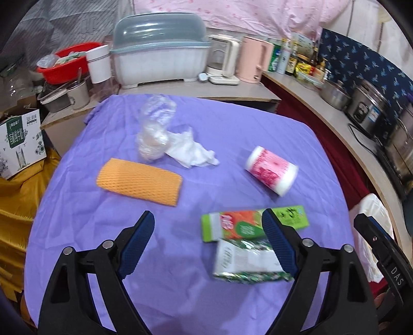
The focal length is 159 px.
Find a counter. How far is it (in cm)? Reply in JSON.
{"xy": [196, 90], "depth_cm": 54.9}
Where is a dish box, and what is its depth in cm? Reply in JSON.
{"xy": [160, 51], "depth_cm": 43.4}
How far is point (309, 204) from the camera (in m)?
0.264
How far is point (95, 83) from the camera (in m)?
0.378
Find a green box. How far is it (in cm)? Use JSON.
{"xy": [248, 225], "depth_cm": 19.6}
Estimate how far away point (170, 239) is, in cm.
19.5
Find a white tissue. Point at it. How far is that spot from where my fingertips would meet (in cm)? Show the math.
Where the fingertips would meet: pixel (206, 208), depth ≈ 13.1 cm
White tissue: pixel (191, 151), depth ≈ 26.4 cm
Ahead = object depth - fingertip depth = 26.4 - 13.1 = 13.3 cm
Right of the fingertips ≈ -2.6 cm
Down from the fingertips ≈ -6.2 cm
Total distance = √(ahead² + right² + down²) = √(13.3² + (-2.6)² + (-6.2)²) = 14.9 cm
